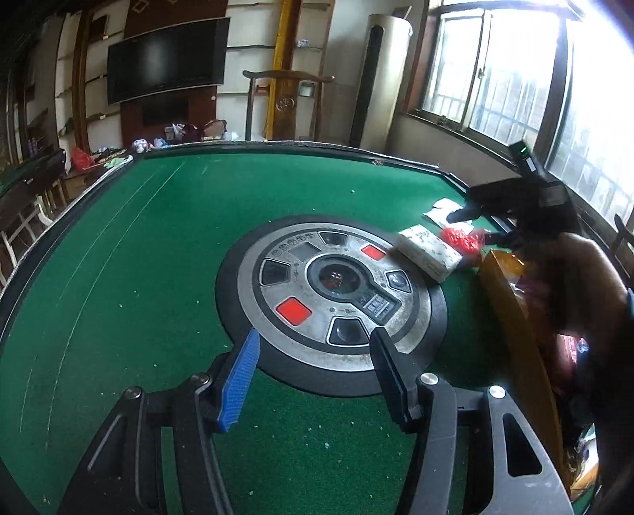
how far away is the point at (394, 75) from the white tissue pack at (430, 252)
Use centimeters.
The point at (394, 75) lies at a distance from the white tissue pack at (430, 252) of about 187.9 centimeters.
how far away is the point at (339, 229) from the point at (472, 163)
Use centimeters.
The point at (339, 229) lies at a distance from the point at (472, 163) of about 132.2 centimeters.
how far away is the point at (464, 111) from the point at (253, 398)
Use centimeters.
The point at (464, 111) lies at a distance from the point at (253, 398) of about 179.3 centimeters.
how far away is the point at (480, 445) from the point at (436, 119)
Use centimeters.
The point at (480, 445) lies at a distance from the point at (436, 119) of about 193.2 centimeters.
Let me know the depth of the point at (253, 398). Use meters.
Along the camera's viewing axis, the point at (253, 398) is 0.136 meters out.
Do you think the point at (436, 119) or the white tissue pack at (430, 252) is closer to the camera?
From the camera's viewpoint, the closer of the point at (436, 119) and the white tissue pack at (430, 252) is the white tissue pack at (430, 252).
